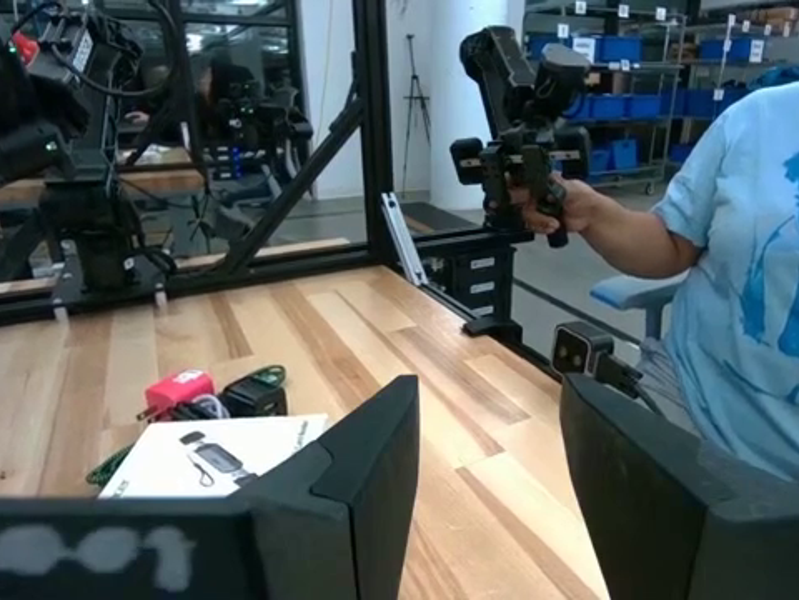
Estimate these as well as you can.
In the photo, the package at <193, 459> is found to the left of the gripper.
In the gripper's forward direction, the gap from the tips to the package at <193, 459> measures sixteen centimetres.
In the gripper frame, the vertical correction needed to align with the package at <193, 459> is thirteen centimetres down.
